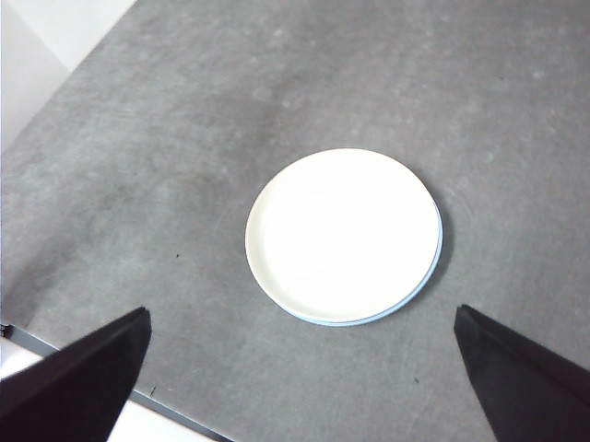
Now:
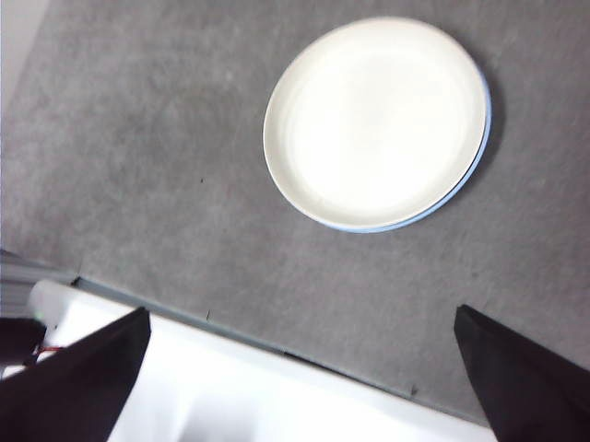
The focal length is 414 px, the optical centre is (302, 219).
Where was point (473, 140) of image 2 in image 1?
[426, 260]
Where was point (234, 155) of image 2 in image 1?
[214, 237]
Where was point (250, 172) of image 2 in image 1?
[225, 255]
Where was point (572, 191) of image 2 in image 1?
[504, 317]
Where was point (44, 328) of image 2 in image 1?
out of view
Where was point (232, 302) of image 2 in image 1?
[182, 379]
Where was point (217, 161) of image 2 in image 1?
[196, 240]
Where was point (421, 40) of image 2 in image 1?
[391, 173]
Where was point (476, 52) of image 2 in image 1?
[434, 189]
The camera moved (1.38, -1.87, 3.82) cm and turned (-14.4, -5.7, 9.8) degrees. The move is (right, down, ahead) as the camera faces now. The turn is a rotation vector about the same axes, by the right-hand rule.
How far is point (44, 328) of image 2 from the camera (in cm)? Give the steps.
In image 1: out of view, so can't triangulate
Depth by eye: about 54.3 cm
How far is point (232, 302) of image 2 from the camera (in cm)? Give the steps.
In image 1: (182, 379)
Lens distortion: small
Without the rotation = (182, 379) rotated by (14.4, 5.7, -9.8) degrees = (250, 279)
Shift in y = 279 - 302 = -23 px
Pixels from centre = 279 - 219 = 60 px
Depth = (focal length * move down - pixels from centre * move ahead) / shift = (414 * (-1.87) - 60 * 3.82) / (-23) = (-774.18 - 229.2) / (-23) = -1003.38 / (-23) = 43.6 cm
